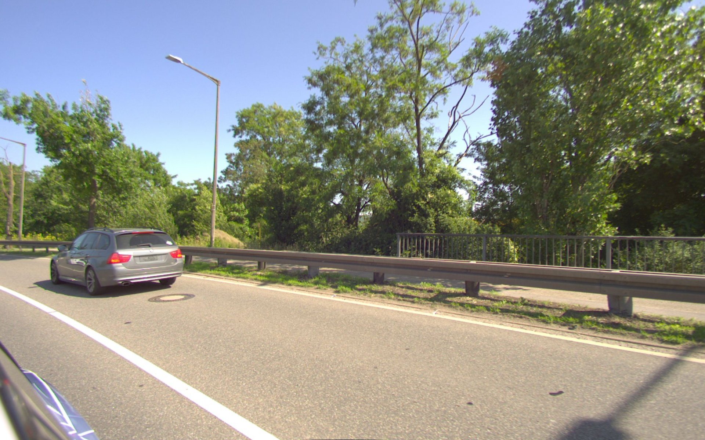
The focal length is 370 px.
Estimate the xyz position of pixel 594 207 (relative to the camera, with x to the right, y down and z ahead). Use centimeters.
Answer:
(532, -23, 787)

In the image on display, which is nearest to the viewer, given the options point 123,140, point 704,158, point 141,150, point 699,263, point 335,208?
point 699,263

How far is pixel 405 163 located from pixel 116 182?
50.7 feet

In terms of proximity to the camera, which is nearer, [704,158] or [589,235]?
[589,235]

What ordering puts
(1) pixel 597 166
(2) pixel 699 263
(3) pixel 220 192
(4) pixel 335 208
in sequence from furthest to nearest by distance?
(3) pixel 220 192, (4) pixel 335 208, (1) pixel 597 166, (2) pixel 699 263

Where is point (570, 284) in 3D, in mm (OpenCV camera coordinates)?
(3034, 871, 4988)

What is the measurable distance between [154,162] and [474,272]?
4822 cm

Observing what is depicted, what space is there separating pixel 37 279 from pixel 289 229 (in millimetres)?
8228

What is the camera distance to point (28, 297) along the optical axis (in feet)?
25.8

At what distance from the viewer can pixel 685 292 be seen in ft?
13.7

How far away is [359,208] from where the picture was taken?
15346 millimetres

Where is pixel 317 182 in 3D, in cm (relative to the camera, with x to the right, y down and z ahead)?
(-112, -132, 1391)

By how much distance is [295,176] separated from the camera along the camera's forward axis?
50.3 ft

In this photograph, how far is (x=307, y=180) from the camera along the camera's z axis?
14.4 m

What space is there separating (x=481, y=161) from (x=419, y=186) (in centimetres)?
789

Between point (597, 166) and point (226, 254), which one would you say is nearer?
point (597, 166)

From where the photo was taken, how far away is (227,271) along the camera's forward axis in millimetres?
10387

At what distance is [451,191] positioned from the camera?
11368 mm

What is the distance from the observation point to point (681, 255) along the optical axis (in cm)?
676

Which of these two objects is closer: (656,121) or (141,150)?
(656,121)

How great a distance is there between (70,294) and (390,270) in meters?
7.00

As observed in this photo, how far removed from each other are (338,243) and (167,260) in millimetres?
7058

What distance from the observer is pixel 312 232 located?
14430mm
